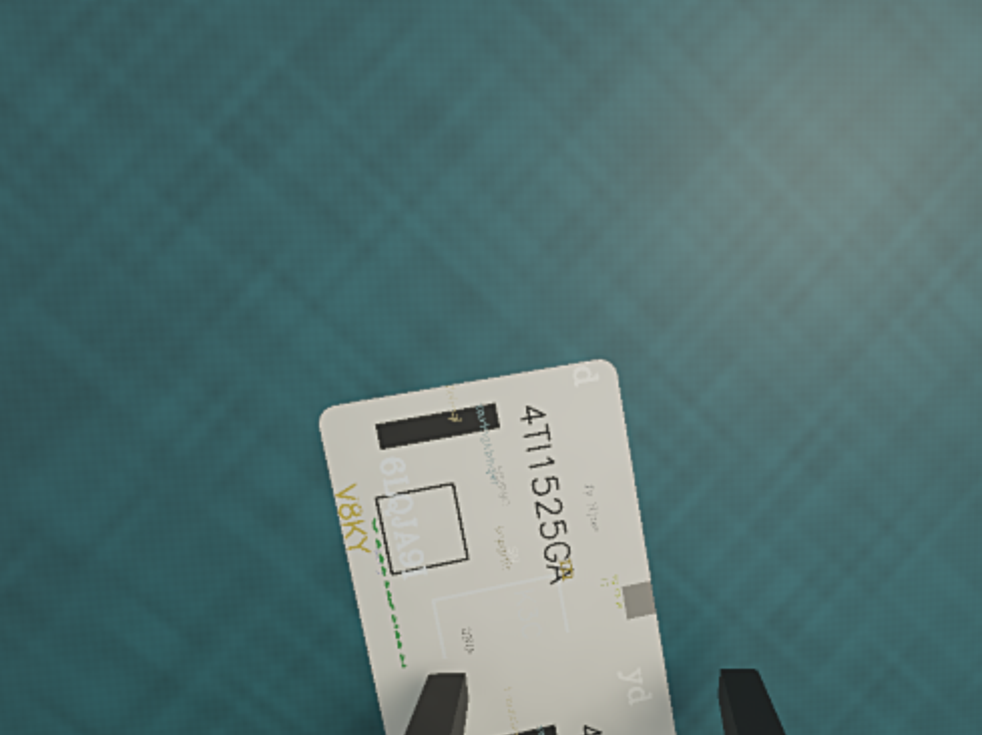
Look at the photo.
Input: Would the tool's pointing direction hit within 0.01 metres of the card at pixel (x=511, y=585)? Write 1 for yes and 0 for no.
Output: 0
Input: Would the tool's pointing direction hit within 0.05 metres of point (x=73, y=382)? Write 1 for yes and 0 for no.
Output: 0
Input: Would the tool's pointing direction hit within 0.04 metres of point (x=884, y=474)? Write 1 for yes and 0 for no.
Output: 0
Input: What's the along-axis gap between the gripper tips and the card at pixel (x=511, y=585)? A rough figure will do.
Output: Roughly 1 centimetre ahead of the tips.
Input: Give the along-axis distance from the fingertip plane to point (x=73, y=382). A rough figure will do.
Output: Approximately 2 centimetres.
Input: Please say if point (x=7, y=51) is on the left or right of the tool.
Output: My answer: left.
